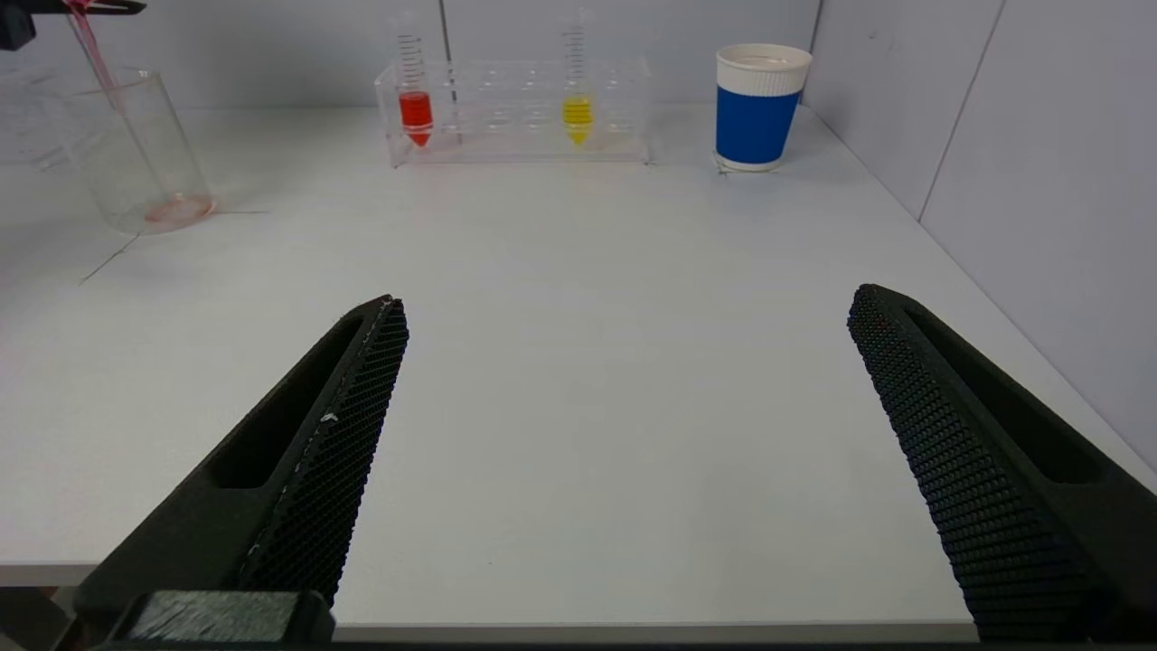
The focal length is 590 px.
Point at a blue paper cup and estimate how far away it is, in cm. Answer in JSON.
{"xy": [761, 69], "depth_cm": 45.4}
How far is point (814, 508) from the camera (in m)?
0.246
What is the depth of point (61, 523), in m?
0.243
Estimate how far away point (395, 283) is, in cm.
38.2
